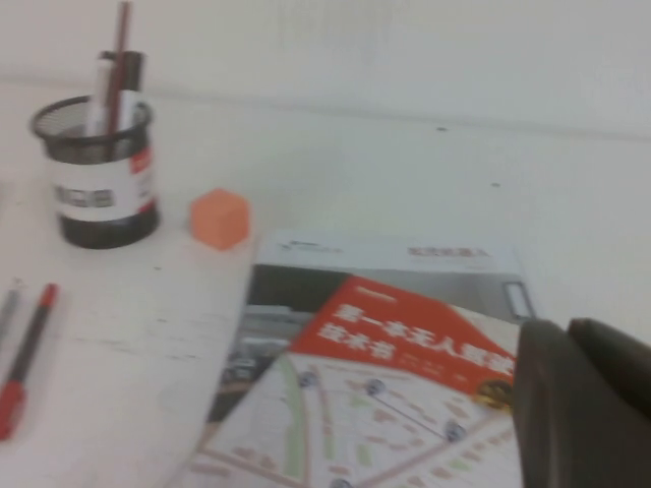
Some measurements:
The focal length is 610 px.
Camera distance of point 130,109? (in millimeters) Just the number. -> 496
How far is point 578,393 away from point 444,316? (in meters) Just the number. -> 0.339
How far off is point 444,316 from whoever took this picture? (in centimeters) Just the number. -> 41.5
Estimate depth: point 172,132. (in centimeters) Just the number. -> 70.5
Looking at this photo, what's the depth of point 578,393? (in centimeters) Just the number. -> 8.1
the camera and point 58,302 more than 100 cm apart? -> No
